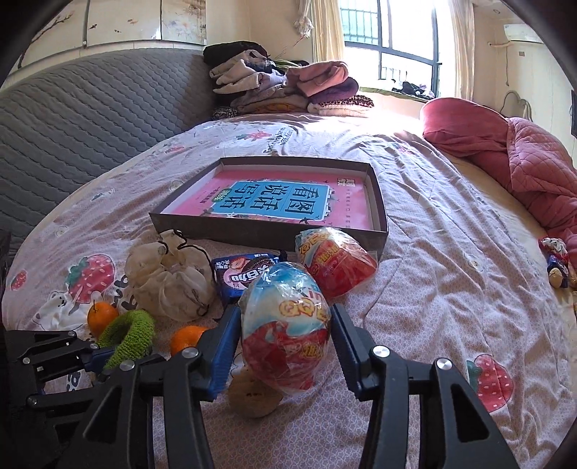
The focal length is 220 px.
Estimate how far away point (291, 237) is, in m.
0.225
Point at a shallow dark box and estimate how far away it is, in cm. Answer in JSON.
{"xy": [267, 231], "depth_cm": 22.8}
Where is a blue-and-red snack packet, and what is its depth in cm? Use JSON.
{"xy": [286, 324], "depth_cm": 9.6}
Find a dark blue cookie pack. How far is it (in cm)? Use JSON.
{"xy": [245, 274], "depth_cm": 17.6}
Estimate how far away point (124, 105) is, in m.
0.579
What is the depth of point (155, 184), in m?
0.406
